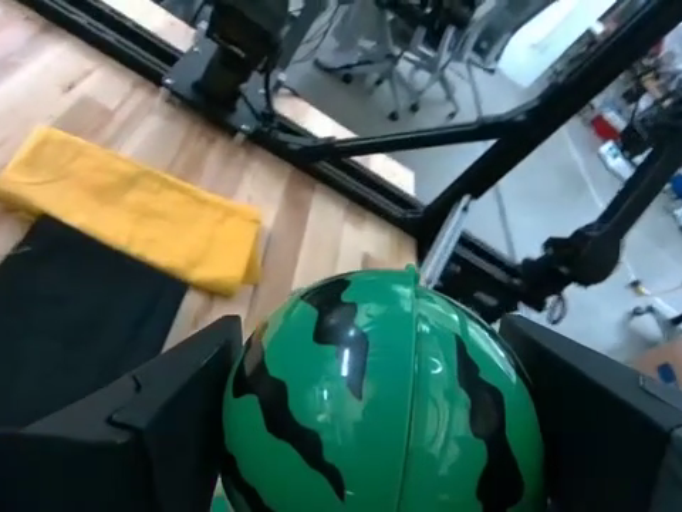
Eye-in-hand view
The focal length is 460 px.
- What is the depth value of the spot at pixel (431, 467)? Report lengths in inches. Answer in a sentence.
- The distance between the lens and the spot at pixel (431, 467) is 2.7 inches.
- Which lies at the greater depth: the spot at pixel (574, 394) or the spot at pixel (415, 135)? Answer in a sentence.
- Looking at the spot at pixel (574, 394) and the spot at pixel (415, 135), the one further back is the spot at pixel (415, 135).
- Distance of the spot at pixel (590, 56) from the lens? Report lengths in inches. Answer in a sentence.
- The distance from the camera to the spot at pixel (590, 56) is 21.2 inches.
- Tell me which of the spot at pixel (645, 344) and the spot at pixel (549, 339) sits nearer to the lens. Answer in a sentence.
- Of the two, the spot at pixel (645, 344) and the spot at pixel (549, 339), the one nearest the camera is the spot at pixel (549, 339).
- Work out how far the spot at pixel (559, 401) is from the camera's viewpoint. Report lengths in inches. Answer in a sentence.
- The spot at pixel (559, 401) is at a depth of 3.3 inches.
